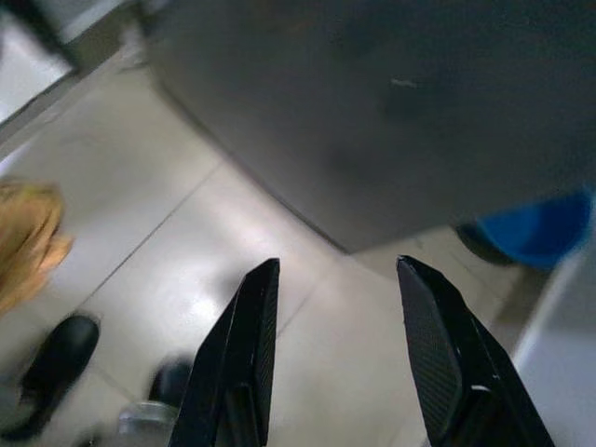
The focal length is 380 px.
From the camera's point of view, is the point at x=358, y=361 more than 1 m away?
No.
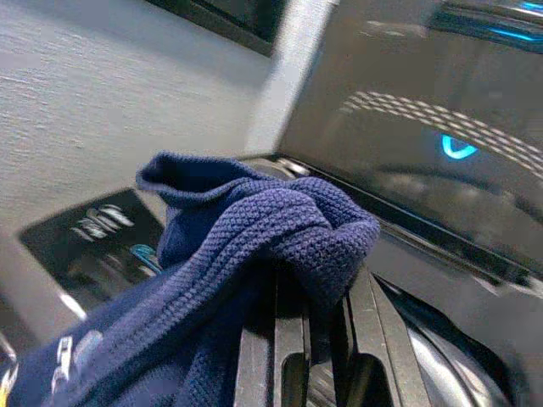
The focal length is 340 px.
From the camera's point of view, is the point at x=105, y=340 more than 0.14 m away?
No.
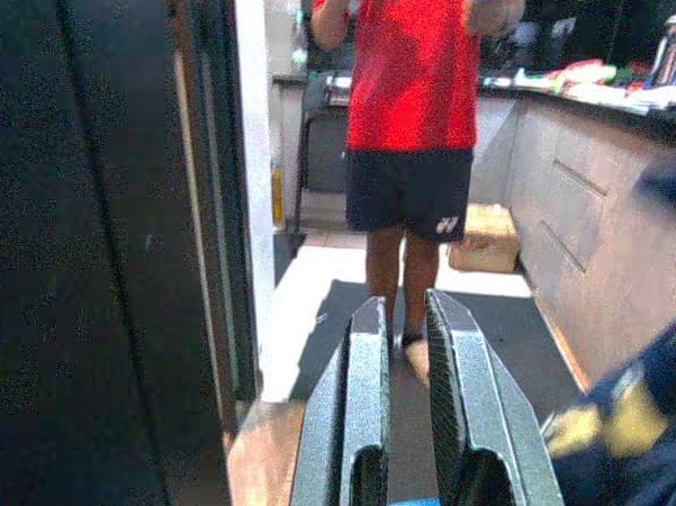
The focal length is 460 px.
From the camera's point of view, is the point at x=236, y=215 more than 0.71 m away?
Yes.
